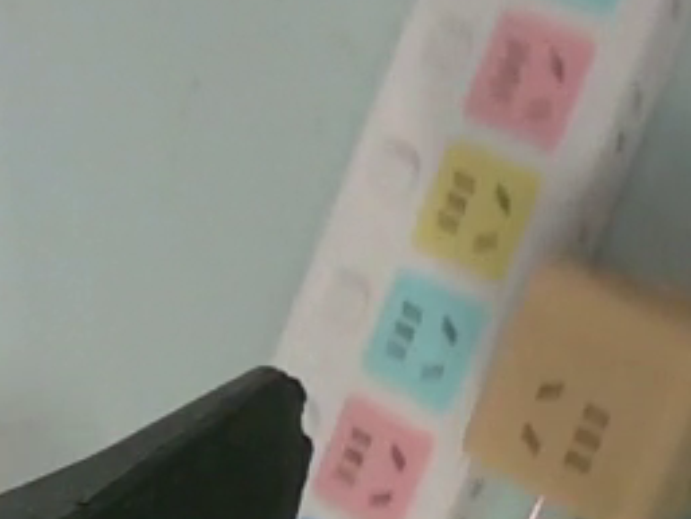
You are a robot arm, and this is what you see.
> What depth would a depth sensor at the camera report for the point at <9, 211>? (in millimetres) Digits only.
502
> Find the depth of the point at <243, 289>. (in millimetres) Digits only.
431
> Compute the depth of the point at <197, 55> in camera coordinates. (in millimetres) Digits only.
453
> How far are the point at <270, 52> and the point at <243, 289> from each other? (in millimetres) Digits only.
85
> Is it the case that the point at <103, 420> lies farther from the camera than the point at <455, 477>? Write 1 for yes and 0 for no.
1
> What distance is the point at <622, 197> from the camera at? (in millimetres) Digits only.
349
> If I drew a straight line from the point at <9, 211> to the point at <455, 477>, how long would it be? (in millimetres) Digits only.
241
